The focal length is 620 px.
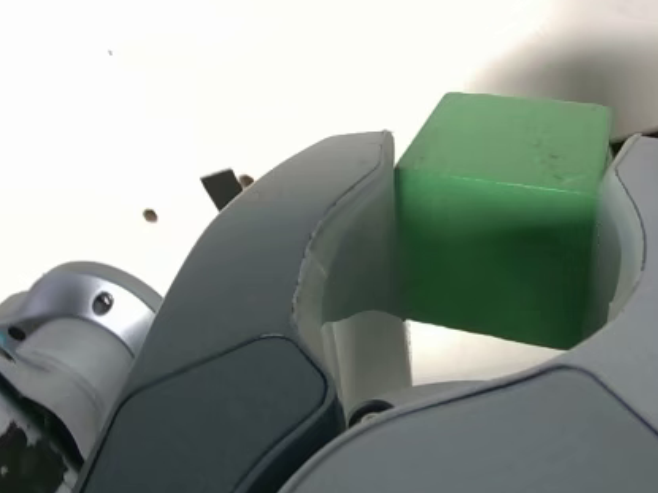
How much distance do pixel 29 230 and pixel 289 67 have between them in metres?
0.198

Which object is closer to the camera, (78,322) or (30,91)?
(30,91)

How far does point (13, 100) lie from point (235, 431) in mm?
315

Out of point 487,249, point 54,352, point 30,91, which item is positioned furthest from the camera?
point 54,352

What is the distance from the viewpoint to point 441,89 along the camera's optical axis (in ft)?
0.838

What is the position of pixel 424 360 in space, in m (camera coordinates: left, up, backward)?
(-0.053, -0.062, -0.340)

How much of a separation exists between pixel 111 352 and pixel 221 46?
0.605 feet

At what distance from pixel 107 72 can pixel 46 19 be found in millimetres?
35

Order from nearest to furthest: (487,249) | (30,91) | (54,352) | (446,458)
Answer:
(446,458)
(487,249)
(30,91)
(54,352)

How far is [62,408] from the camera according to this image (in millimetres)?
325

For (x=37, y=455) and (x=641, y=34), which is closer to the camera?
(x=641, y=34)

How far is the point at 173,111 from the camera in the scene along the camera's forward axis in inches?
11.91

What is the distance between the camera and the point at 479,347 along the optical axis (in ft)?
1.063

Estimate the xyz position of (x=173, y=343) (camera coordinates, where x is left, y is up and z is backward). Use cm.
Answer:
(1.9, -1.2, -8.0)

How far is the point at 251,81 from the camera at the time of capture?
0.280m

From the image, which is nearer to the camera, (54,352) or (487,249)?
(487,249)

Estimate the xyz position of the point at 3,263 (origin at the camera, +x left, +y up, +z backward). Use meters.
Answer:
(0.196, -0.009, -0.398)

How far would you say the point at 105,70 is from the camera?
0.301 meters

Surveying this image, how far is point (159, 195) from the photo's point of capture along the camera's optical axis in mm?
332

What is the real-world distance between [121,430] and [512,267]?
69 mm

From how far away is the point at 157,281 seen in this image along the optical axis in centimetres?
36.7

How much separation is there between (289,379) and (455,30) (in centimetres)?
20.4

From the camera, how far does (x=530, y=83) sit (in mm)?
242
